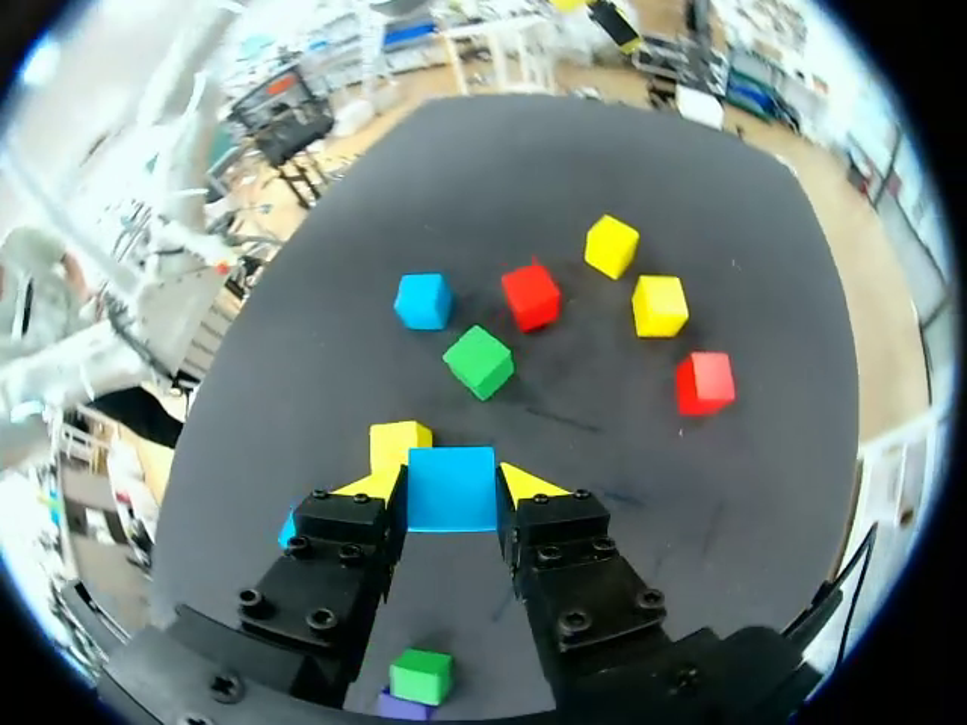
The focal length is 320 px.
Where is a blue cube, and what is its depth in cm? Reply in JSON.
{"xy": [425, 298], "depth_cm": 21.7}
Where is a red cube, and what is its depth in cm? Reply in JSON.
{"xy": [532, 293], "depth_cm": 20.0}
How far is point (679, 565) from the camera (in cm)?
13.0
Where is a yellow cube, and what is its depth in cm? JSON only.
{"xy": [659, 308], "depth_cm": 17.4}
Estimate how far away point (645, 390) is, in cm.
18.4
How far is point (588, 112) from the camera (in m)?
0.341
